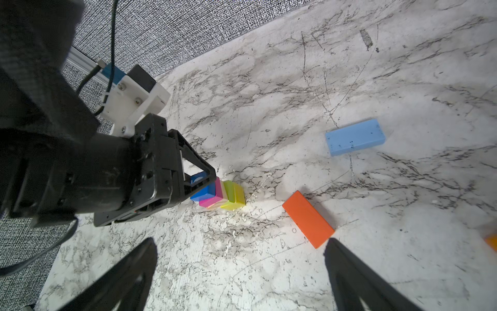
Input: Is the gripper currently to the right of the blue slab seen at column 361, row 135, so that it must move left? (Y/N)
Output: N
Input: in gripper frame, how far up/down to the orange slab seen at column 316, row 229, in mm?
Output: down 82 mm
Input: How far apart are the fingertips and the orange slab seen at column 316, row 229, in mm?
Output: 145 mm
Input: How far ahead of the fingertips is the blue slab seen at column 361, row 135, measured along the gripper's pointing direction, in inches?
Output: 5.4 in
